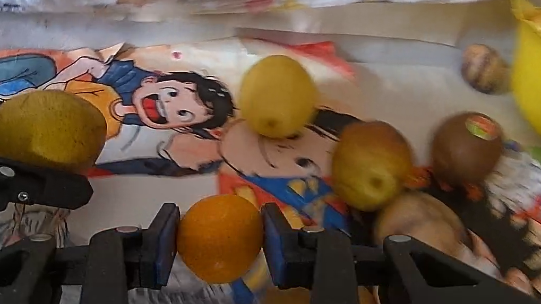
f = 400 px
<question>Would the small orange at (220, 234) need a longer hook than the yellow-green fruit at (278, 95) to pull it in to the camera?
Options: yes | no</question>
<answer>no</answer>
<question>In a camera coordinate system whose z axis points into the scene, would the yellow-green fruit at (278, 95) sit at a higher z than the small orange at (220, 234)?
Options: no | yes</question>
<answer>yes</answer>
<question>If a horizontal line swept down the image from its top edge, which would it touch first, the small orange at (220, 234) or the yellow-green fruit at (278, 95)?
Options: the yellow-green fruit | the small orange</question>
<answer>the yellow-green fruit</answer>
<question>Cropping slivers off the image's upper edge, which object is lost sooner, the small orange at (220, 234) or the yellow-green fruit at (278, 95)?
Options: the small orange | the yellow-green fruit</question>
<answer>the yellow-green fruit</answer>
